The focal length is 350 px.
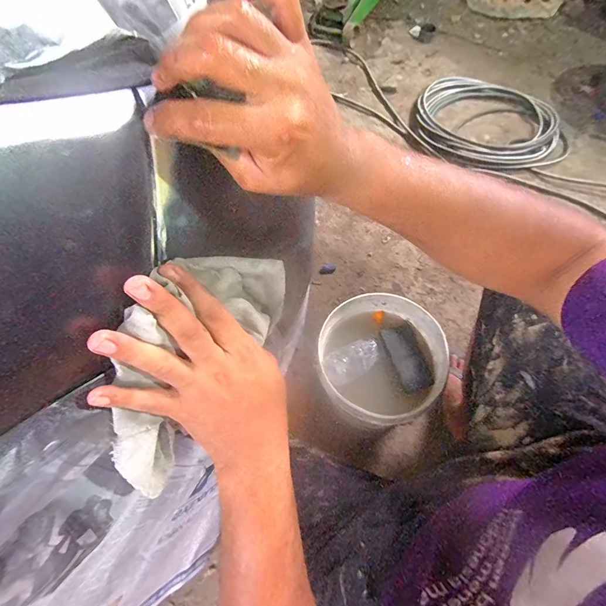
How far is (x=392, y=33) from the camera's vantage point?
1.599 meters

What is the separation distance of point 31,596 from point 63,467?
12.0 cm

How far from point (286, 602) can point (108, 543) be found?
18.5 cm

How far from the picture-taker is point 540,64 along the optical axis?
1.499m

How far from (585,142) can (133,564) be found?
174.2cm

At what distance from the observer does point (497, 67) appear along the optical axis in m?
1.544

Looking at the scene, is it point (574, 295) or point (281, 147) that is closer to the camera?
point (281, 147)

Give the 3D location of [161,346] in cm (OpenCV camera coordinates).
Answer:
(-9.9, 3.0, 24.4)

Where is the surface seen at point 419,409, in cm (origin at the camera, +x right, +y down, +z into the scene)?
(21.0, 19.3, 63.3)

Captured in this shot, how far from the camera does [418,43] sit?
154.7 cm

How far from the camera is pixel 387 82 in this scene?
56.23 inches

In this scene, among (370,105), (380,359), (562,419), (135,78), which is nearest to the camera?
(135,78)

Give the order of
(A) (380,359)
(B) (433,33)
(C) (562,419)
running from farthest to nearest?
(B) (433,33) > (A) (380,359) > (C) (562,419)

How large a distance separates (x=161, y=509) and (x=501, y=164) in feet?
4.547

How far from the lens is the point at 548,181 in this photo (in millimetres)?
1187

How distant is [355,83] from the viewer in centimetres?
148.7

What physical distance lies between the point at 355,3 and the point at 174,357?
1943 millimetres

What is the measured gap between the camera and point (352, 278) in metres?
1.057

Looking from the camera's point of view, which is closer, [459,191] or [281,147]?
[281,147]

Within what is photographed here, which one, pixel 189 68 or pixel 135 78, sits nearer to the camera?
pixel 189 68

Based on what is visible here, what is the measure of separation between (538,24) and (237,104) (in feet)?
6.632

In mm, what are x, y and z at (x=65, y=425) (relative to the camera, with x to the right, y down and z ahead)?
(-157, 81, 231)

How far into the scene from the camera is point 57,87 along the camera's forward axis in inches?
7.23
